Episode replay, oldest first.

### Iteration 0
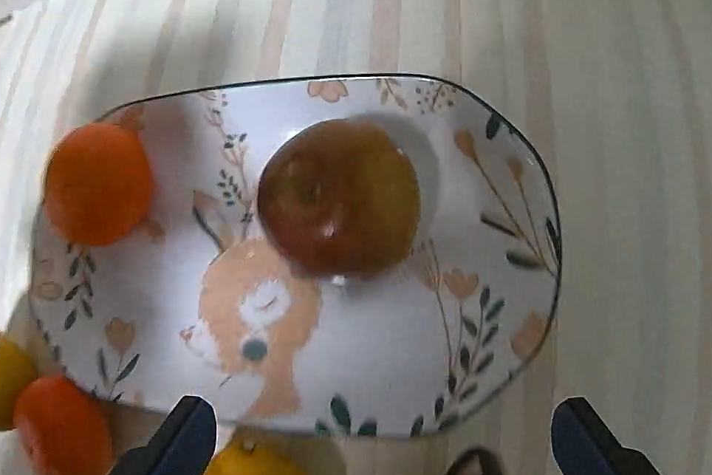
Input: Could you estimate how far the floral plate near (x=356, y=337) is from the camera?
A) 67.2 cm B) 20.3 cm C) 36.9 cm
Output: B)

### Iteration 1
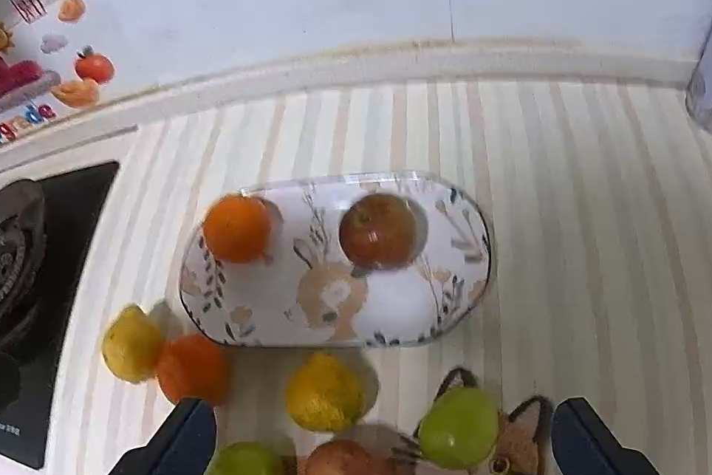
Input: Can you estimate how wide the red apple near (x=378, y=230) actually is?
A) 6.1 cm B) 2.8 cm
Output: A)
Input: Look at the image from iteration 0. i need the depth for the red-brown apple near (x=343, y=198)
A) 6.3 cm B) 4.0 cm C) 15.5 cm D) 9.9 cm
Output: C)
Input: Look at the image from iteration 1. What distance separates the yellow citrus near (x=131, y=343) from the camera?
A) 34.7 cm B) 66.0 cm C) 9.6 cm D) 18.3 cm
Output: A)
